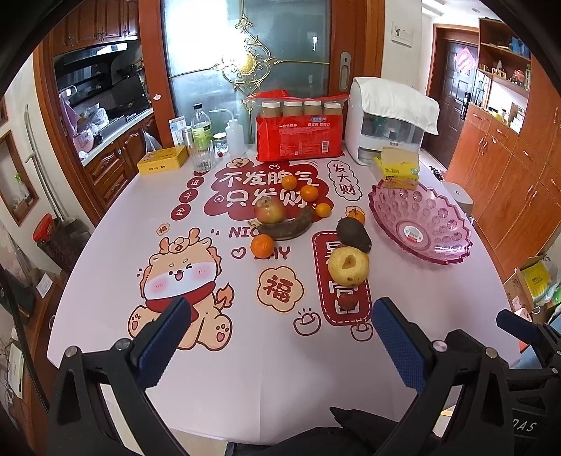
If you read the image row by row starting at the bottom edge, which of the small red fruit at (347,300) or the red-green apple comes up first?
the small red fruit
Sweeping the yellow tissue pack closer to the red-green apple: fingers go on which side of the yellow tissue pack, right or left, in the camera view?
right
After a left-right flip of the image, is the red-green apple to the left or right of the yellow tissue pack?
right
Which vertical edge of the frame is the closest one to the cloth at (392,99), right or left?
right
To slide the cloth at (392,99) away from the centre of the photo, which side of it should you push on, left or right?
left
